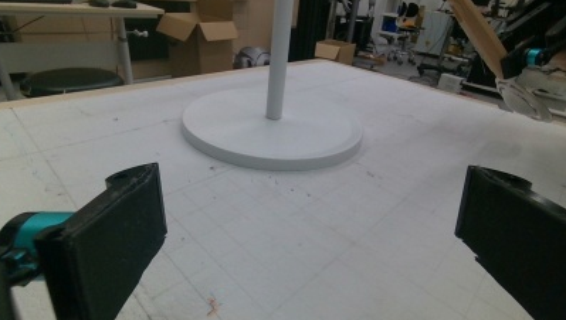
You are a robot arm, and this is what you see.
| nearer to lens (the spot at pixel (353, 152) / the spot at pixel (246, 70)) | The spot at pixel (353, 152) |
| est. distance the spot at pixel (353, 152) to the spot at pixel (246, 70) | 382 millimetres |
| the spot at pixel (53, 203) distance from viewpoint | 220 millimetres |
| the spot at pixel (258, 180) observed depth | 274 millimetres |
